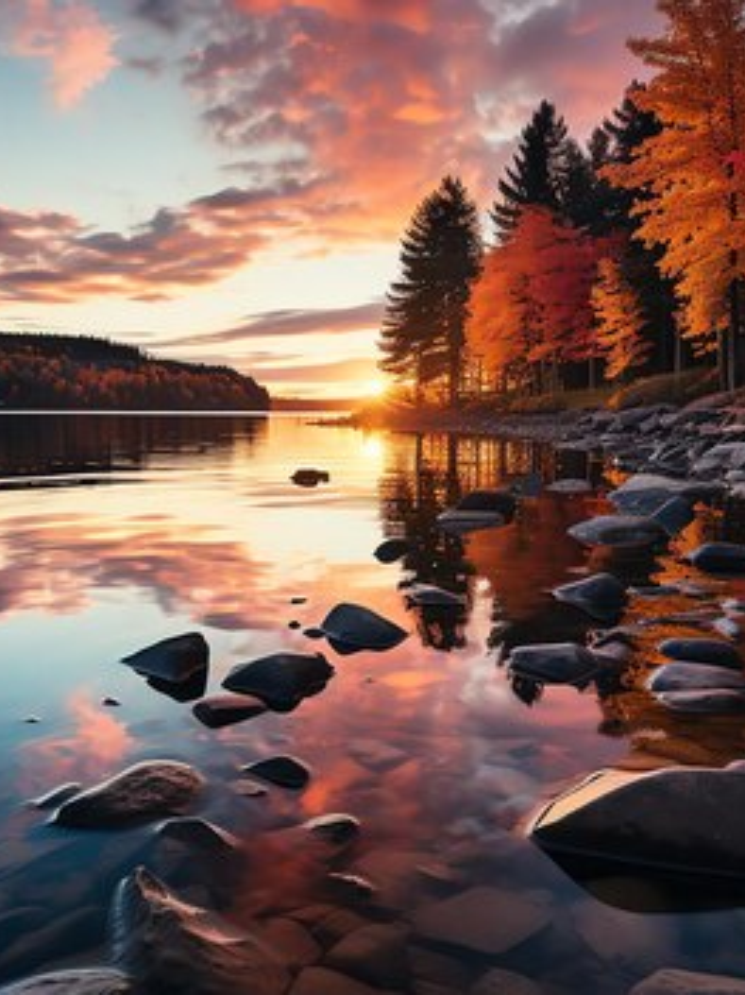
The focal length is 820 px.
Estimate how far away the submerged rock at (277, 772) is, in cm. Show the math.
Edge pixels: (245, 764), (309, 783)
Real size: about 31.6 cm
Size in pixels = sqrt((309 - 245)^2 + (783 - 764)^2) = 67 px
Distance from the camera = focal length * real size / size in pixels = 820 * 31.6 / 67 = 386.7 cm
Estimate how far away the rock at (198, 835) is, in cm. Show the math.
Edge pixels: (160, 822), (240, 846)
Real size: about 33.0 cm
Size in pixels = sqrt((240 - 160)^2 + (846 - 822)^2) = 84 px
Distance from the camera = focal length * real size / size in pixels = 820 * 33.0 / 84 = 322.1 cm
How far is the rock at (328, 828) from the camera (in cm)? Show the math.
Edge pixels: (302, 826), (361, 826)
Real size: about 23.8 cm
Size in pixels = 361 - 302 = 59 px
Distance from the camera = focal length * real size / size in pixels = 820 * 23.8 / 59 = 330.8 cm
